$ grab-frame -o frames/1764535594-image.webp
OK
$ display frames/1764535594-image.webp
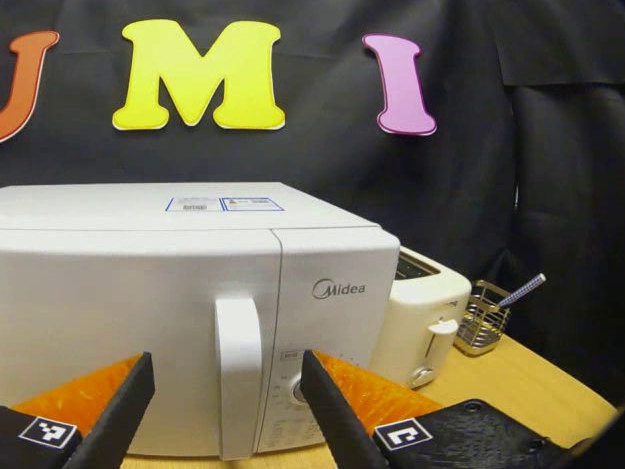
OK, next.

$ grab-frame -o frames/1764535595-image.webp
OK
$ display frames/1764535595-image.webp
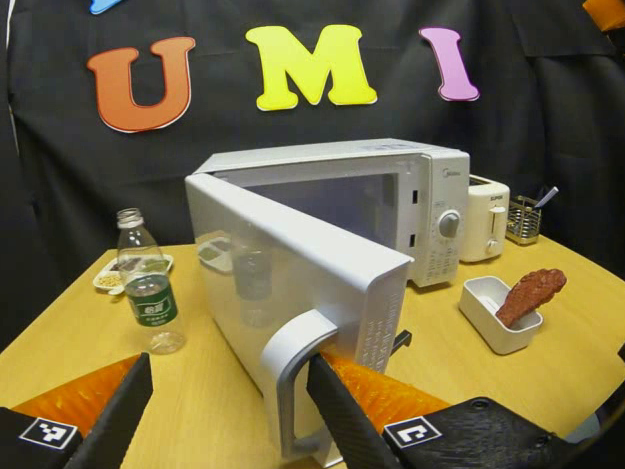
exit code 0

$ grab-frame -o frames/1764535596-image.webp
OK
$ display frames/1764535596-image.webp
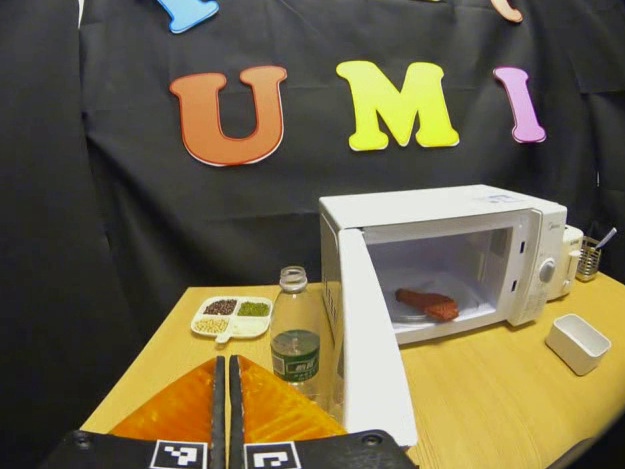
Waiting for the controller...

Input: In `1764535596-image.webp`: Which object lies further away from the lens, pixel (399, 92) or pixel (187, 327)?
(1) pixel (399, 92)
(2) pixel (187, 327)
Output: (1)
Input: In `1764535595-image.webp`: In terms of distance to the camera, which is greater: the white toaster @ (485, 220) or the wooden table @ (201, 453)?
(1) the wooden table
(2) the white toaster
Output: (2)
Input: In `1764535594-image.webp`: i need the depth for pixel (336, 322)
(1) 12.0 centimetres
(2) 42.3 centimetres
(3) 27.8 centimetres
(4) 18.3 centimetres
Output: (4)
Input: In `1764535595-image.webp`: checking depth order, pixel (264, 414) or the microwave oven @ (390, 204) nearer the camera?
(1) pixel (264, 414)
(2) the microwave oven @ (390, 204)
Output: (1)
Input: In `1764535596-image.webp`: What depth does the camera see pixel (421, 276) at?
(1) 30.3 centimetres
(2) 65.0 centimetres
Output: (2)
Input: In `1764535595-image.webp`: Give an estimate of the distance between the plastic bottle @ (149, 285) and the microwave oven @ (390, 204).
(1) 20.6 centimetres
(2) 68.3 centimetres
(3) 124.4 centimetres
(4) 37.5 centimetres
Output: (4)
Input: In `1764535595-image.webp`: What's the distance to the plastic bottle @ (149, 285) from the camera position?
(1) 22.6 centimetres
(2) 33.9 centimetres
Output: (2)
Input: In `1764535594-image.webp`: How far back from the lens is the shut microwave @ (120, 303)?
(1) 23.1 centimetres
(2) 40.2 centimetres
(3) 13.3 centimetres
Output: (3)
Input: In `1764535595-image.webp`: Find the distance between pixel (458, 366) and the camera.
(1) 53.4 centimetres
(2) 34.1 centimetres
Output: (2)
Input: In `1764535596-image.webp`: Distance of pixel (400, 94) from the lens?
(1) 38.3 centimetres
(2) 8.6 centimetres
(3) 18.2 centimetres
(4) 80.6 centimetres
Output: (4)
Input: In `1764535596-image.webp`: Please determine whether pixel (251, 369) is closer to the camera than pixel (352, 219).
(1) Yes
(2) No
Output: (1)
